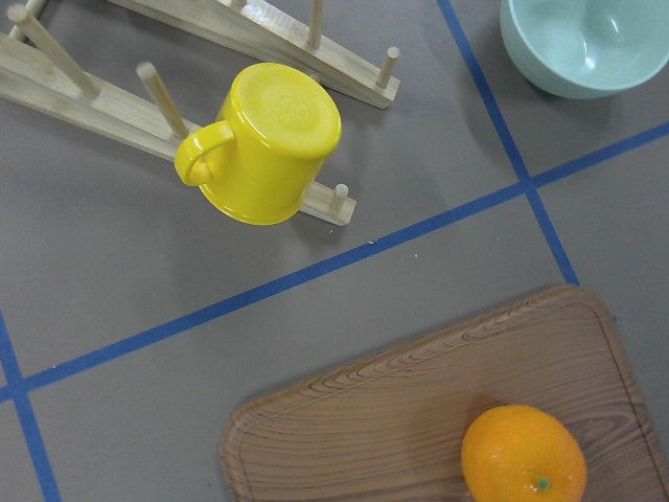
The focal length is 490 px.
- closest to lens, the spot at pixel (612, 104) or the spot at pixel (235, 366): spot at pixel (235, 366)
- depth of the spot at pixel (498, 82) (centimeters): 40
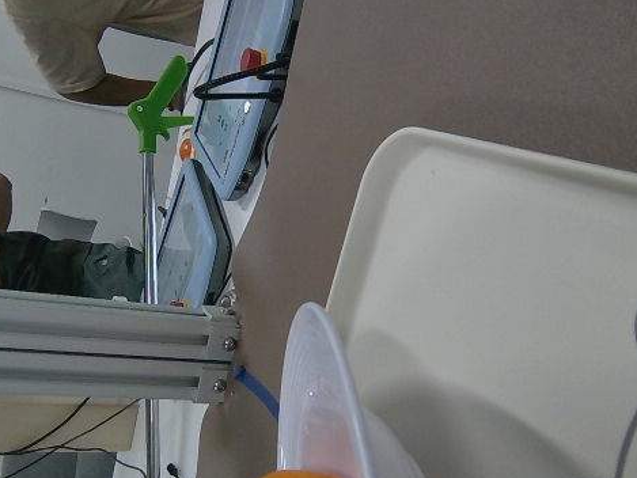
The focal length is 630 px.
- closest to lens, the spot at pixel (308, 287) or the spot at pixel (633, 352): spot at pixel (633, 352)
- depth of the spot at pixel (261, 67) (centimeters): 57
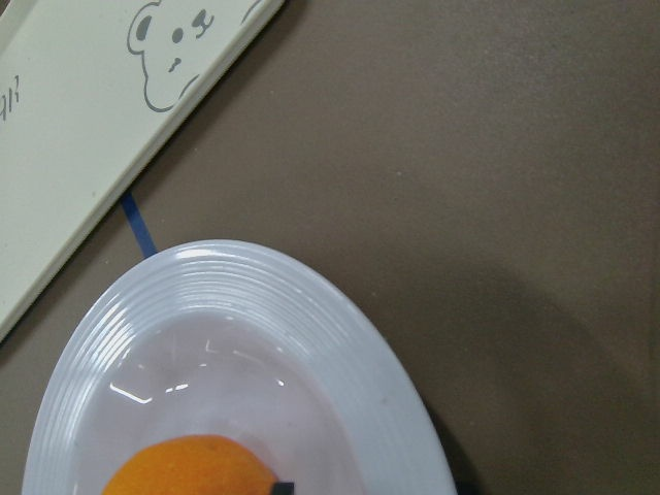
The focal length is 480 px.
- closest to lens, the spot at pixel (265, 162) or the spot at pixel (533, 265): spot at pixel (533, 265)
- depth of the spot at pixel (184, 431) (centimeters): 20
